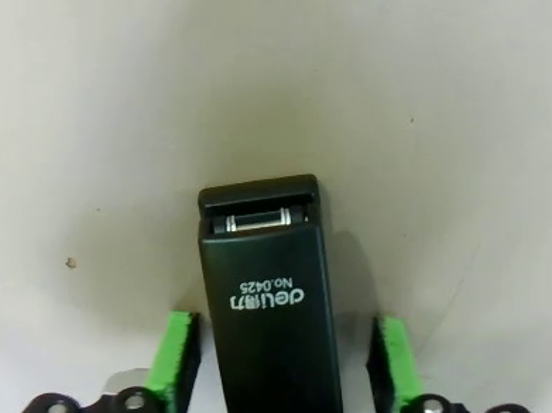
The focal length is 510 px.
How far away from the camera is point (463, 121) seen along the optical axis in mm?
130

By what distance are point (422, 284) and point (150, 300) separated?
82 millimetres

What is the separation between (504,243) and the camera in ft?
0.464

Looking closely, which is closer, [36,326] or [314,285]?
[314,285]

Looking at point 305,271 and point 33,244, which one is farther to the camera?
point 33,244

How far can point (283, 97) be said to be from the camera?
130 mm

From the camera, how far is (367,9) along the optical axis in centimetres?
12.2

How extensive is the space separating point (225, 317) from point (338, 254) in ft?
0.143

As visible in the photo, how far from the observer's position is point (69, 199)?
14.2 centimetres

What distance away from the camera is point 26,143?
13.6 cm

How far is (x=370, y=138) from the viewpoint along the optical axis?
0.436 feet

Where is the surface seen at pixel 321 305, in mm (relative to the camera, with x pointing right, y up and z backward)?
(10, -22, -113)

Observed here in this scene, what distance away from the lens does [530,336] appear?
0.153 metres

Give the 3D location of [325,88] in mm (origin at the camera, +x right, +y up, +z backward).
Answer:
(13, 30, -129)

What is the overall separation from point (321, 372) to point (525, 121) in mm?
86

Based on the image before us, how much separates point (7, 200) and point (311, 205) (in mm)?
93

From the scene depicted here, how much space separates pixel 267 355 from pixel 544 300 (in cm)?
9.4

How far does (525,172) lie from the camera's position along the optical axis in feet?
0.439

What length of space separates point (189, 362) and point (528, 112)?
11.3cm

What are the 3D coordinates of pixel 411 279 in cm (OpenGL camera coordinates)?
(4.0, -2.2, -14.7)
